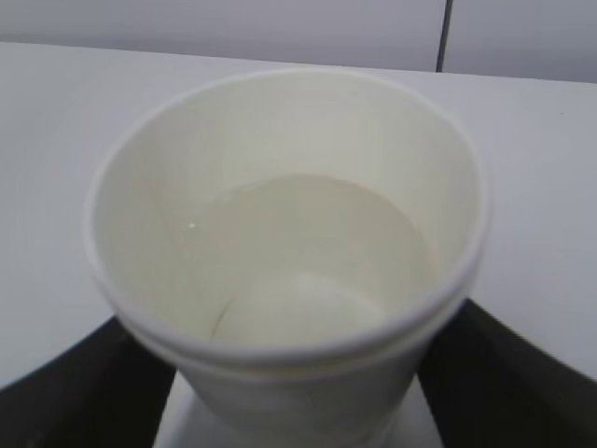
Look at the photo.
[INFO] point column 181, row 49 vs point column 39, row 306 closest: point column 39, row 306
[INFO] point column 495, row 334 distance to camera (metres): 0.085
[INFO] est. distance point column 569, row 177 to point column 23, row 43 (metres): 0.374
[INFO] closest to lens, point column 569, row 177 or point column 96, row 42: point column 569, row 177
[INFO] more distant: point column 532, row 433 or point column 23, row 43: point column 23, row 43
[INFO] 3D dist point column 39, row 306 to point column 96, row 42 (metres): 0.250
